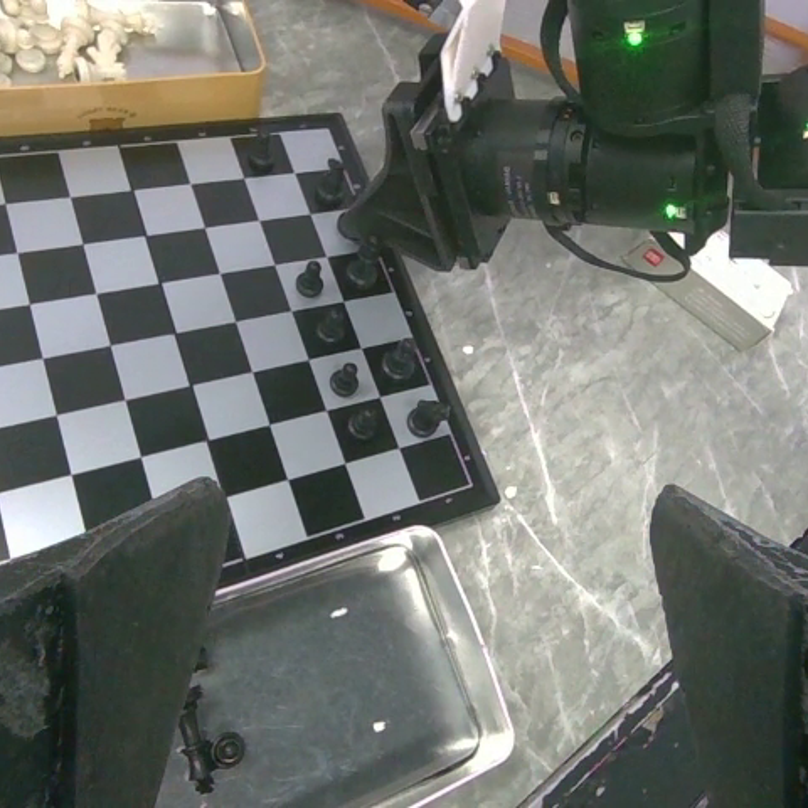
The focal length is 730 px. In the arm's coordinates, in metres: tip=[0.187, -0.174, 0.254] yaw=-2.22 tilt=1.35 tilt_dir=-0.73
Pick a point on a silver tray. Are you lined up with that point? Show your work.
Silver tray: pixel (345, 680)
Spot straight below the gripper: (291, 647)
Gap right in the image ≈ 0.029 m
Gap up in the image ≈ -0.015 m
Image right, in the arm's axes = (cos(yaw), sin(yaw)) = (cos(-2.22), sin(-2.22)) = (-0.605, -0.797)
Image up, in the arm's axes = (-sin(yaw), cos(yaw)) = (0.797, -0.605)
Move = gap right * image right + gap up * image up = 0.029 * (-0.605, -0.797) + (-0.015) * (0.797, -0.605) = (-0.030, -0.014) m
New position = tip + move = (0.187, -0.174) + (-0.030, -0.014) = (0.157, -0.188) m
Length of the move = sqrt((-0.030)^2 + (-0.014)^2) = 0.033 m
Lined up (within 0.02 m)? 0.033 >= 0.02, so no
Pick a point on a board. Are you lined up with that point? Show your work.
Board: pixel (93, 362)
Spot straight below the gripper: (291, 647)
Gap right in the image ≈ -0.115 m
Gap up in the image ≈ 0.130 m
Image right, in the arm's axes = (cos(yaw), sin(yaw)) = (cos(-2.22), sin(-2.22)) = (-0.605, -0.797)
Image up, in the arm's axes = (-sin(yaw), cos(yaw)) = (0.797, -0.605)
Move = gap right * image right + gap up * image up = -0.115 * (-0.605, -0.797) + 0.130 * (0.797, -0.605) = (0.173, 0.013) m
New position = tip + move = (0.187, -0.174) + (0.173, 0.013) = (0.360, -0.161) m
Length of the move = sqrt(0.173^2 + 0.013^2) = 0.173 m
Lined up (within 0.02 m)? 0.173 >= 0.02, so no
